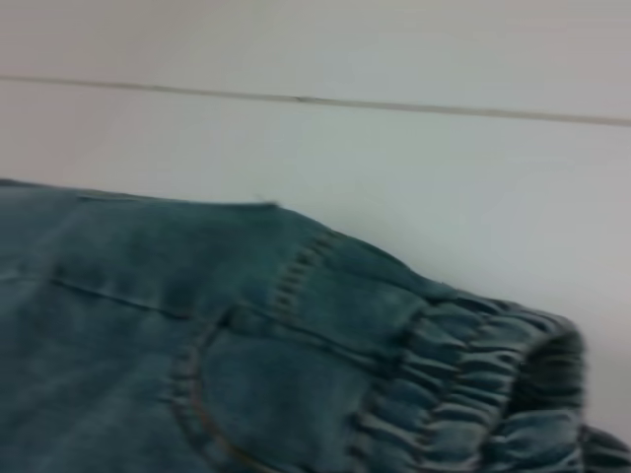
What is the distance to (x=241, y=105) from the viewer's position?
0.376 meters

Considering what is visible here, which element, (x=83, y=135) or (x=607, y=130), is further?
(x=83, y=135)

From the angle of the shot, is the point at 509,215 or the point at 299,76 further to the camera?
the point at 299,76

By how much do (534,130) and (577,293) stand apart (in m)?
0.094

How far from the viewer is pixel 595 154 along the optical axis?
28.5 centimetres

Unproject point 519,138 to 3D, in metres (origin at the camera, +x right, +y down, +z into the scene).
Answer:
(0.099, -0.050, 0.302)

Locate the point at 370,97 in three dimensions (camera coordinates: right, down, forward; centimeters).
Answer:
(2.8, -8.2, 34.6)

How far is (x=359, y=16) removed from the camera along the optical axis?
0.393 metres

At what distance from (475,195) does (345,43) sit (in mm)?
150

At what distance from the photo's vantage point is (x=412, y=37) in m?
0.367

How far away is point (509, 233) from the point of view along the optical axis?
0.891 feet

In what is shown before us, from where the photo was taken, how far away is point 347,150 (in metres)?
0.327

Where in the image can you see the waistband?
(464,384)

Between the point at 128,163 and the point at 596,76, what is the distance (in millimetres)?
272

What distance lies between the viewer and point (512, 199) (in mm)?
281

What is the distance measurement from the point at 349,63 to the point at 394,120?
61 millimetres

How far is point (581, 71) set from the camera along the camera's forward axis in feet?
1.040
